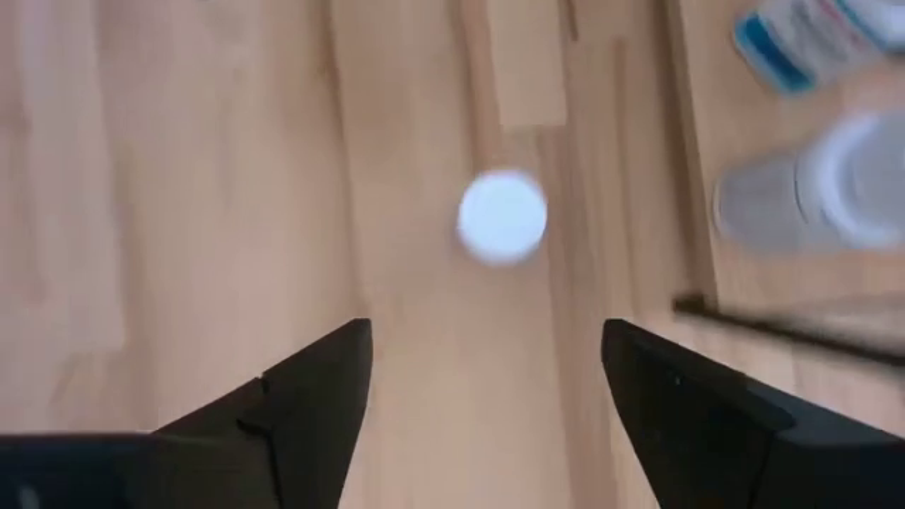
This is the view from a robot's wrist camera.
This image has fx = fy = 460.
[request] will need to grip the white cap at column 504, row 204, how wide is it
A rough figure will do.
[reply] I'd estimate 0.04 m.
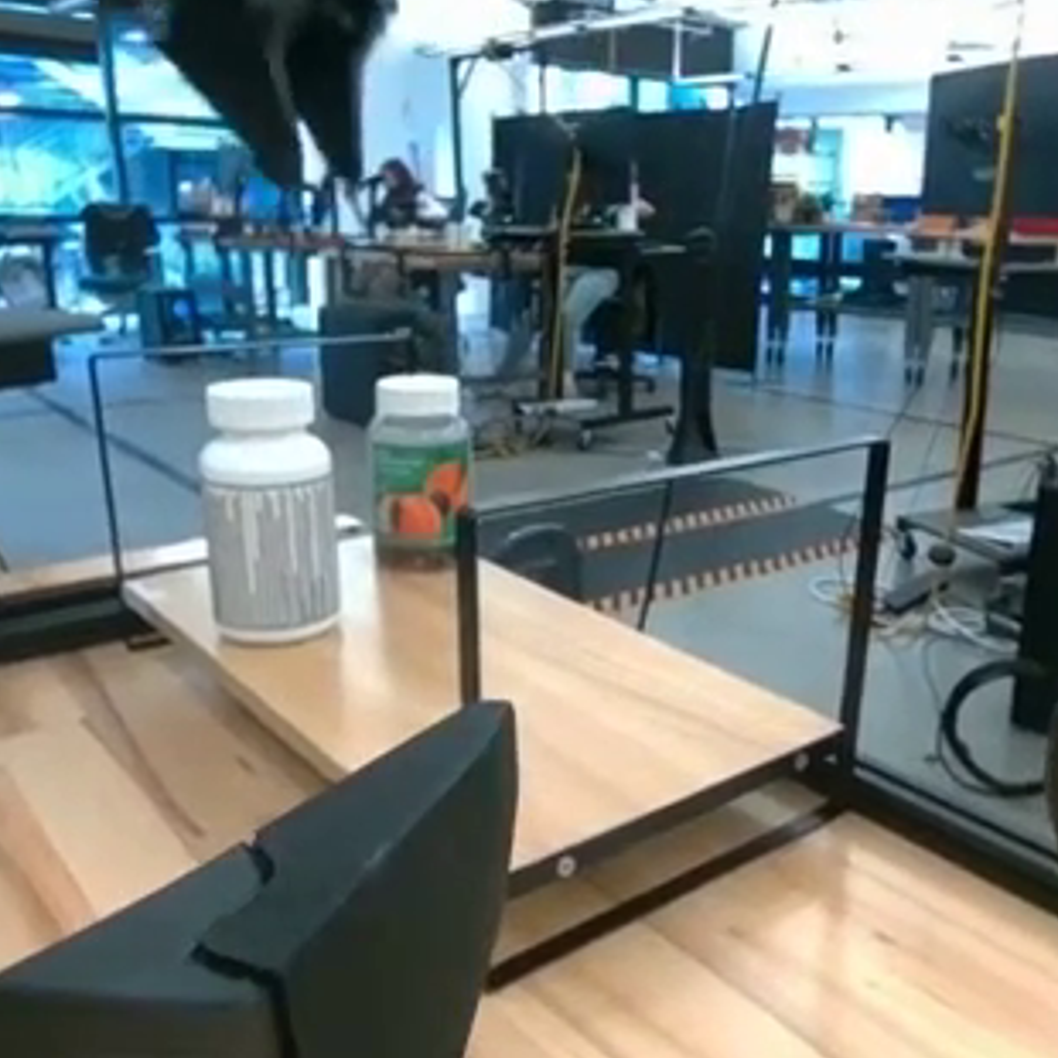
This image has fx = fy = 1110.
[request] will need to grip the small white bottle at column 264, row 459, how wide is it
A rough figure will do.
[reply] I'd estimate 0.06 m.
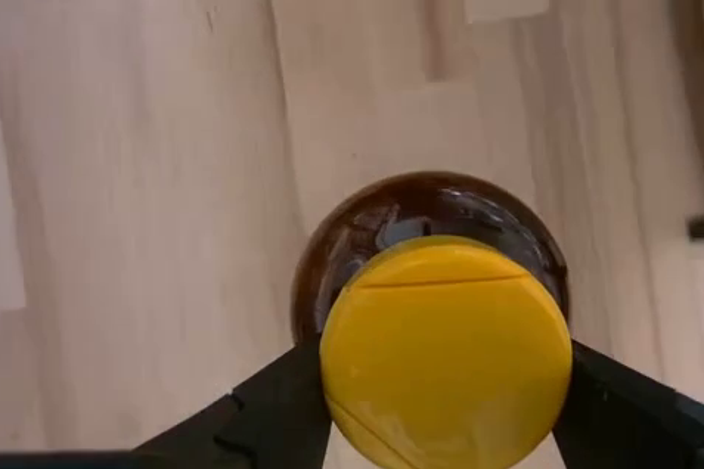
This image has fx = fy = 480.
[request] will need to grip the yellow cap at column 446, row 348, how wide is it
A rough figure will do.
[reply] I'd estimate 0.04 m.
